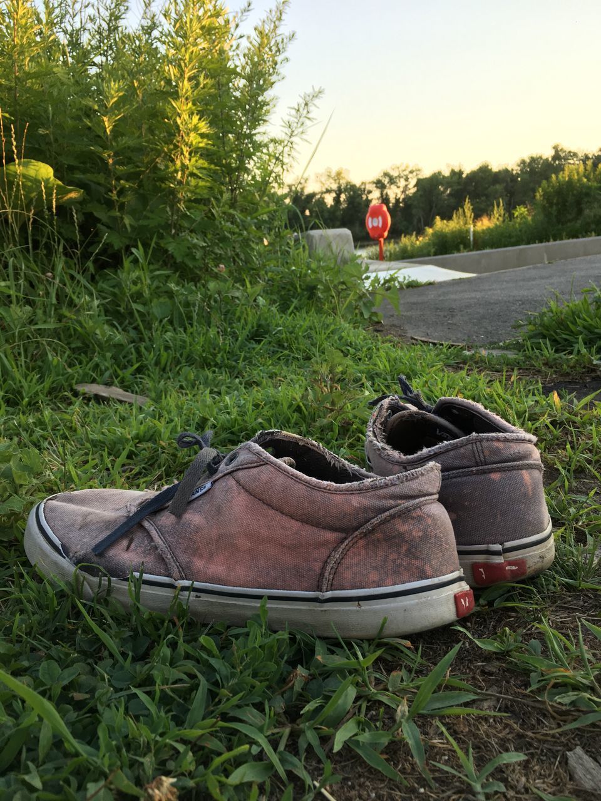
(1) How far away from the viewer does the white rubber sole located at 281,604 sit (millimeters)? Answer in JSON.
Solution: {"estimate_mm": 539}
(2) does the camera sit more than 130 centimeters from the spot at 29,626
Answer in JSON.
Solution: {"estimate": false}
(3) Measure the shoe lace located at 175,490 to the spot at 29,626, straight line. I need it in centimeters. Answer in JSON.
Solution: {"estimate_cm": 12}
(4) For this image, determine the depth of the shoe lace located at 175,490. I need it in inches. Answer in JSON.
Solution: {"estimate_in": 23}
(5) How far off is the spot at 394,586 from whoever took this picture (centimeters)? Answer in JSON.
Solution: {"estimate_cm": 53}
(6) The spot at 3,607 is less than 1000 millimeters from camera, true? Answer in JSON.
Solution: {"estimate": true}
